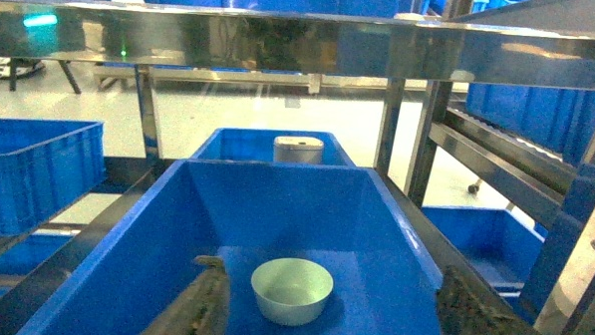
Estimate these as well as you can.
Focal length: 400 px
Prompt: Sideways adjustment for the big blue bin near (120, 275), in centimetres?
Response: left 19.9cm

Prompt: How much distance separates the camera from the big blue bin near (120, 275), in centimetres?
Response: 41.8cm

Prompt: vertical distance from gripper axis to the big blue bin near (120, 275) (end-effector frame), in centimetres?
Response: down 22.3cm

